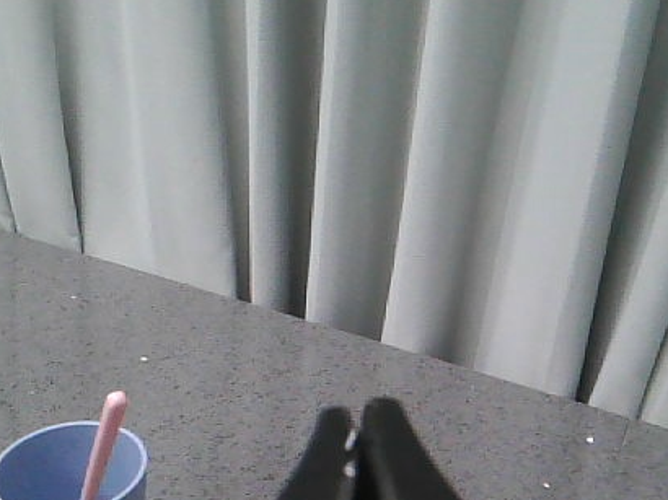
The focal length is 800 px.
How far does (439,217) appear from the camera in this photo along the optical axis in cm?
71.1

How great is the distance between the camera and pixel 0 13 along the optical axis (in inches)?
31.85

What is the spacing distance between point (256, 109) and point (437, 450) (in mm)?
343

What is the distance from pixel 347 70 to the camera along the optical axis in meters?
0.707

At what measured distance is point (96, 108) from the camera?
849 millimetres

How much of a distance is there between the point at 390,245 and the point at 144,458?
0.403 meters

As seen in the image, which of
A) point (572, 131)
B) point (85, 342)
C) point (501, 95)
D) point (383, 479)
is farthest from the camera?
point (85, 342)

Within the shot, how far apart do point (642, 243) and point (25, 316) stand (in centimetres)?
55.8

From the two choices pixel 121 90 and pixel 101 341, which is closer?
pixel 101 341

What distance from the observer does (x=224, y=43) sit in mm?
764

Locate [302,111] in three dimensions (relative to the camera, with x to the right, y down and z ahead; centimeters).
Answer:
(-3.0, -13.3, 77.0)

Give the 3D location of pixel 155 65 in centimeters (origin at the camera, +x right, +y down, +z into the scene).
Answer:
(-16.8, -17.4, 76.4)

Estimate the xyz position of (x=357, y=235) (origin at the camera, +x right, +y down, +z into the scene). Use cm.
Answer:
(2.3, -1.4, 77.9)

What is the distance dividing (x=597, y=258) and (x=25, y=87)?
0.589 meters

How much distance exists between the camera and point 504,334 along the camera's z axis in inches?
28.67

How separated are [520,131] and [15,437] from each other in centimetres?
46.6

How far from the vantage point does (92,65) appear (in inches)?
32.82

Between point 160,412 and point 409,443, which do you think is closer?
point 409,443

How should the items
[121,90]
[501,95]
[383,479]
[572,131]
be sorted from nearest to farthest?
1. [383,479]
2. [572,131]
3. [501,95]
4. [121,90]

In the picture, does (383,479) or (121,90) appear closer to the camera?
(383,479)

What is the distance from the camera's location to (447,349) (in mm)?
771

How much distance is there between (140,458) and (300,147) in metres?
0.413

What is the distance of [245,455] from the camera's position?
23.93 inches
